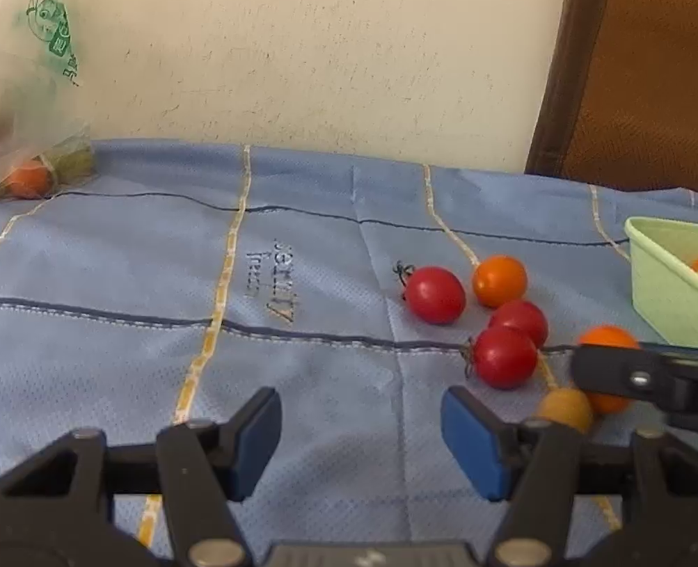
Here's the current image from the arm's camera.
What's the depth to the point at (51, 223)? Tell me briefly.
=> About 30.9 cm.
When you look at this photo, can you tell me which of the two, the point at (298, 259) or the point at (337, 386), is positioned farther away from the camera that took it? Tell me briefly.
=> That's the point at (298, 259).
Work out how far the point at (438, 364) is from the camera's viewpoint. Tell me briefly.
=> About 23.3 cm.
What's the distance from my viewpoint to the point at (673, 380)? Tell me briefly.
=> I'd say 13.4 cm.
